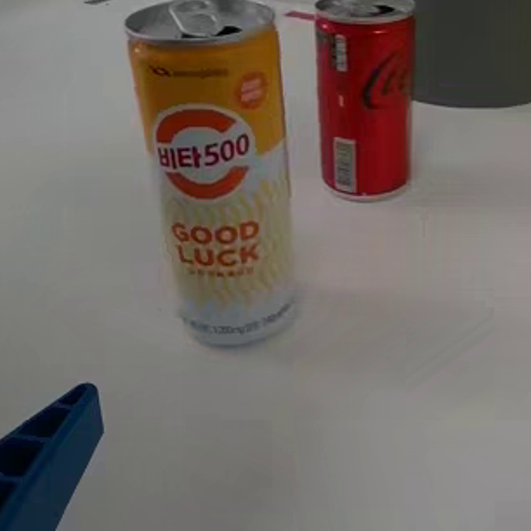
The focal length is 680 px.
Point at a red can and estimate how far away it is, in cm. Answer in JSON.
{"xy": [365, 94], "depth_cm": 34.8}
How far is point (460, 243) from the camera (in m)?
0.35
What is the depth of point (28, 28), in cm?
68.6
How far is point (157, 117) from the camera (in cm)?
23.1
